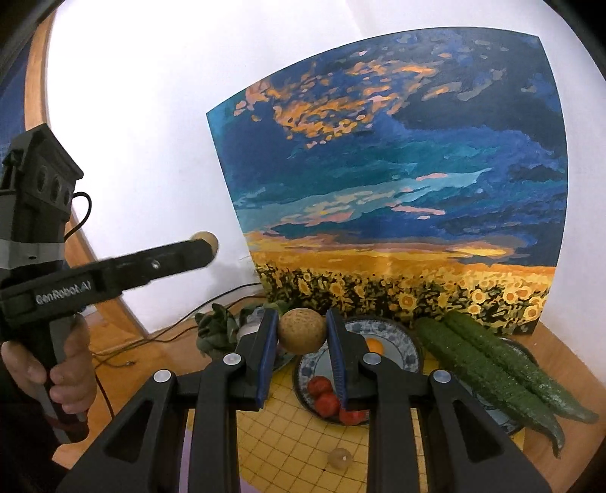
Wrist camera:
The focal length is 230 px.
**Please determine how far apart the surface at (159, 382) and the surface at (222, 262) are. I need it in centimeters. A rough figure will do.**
Measured point to point, the surface at (159, 382) and the surface at (222, 262) are 45 cm apart.

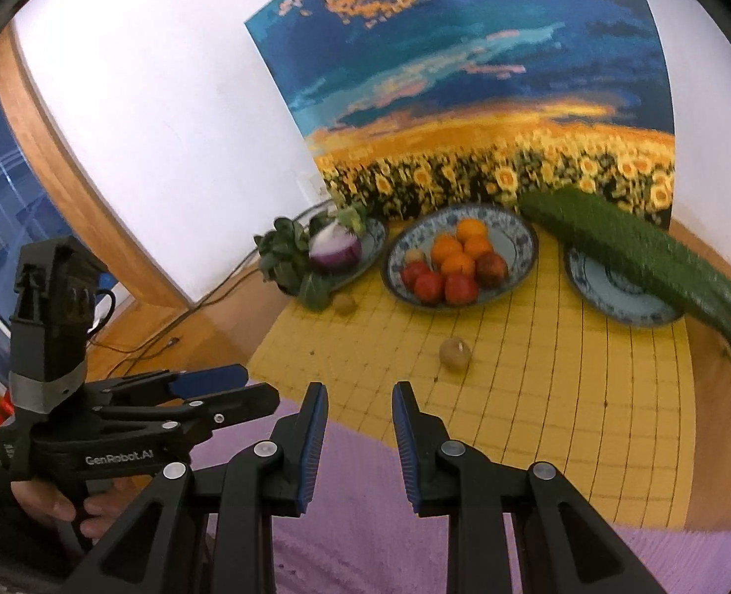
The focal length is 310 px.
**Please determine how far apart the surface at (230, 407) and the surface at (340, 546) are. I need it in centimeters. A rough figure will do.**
Measured point to point, the surface at (230, 407) and the surface at (340, 546) are 13 cm apart.

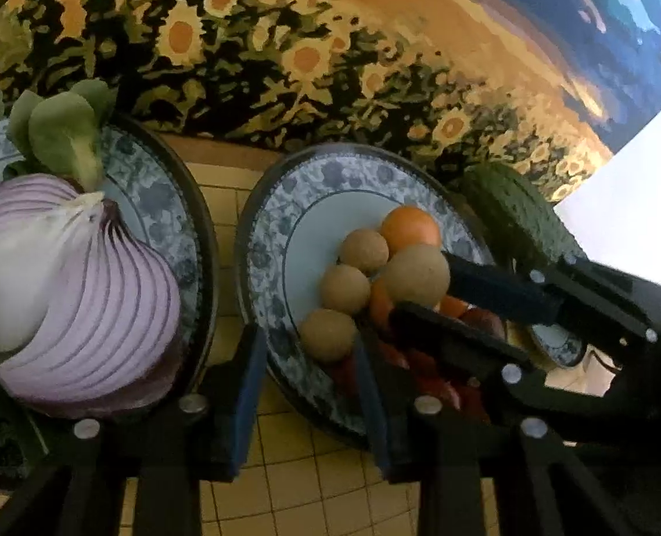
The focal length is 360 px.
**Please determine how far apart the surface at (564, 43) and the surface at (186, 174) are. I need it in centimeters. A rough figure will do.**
Measured point to point, the surface at (564, 43) and the surface at (186, 174) are 23 cm apart.

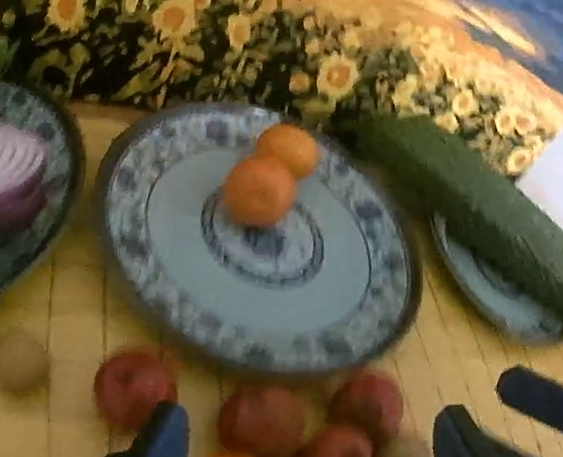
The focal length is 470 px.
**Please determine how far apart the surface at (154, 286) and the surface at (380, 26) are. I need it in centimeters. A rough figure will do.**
Measured point to point, the surface at (154, 286) and the surface at (380, 26) are 21 cm apart.

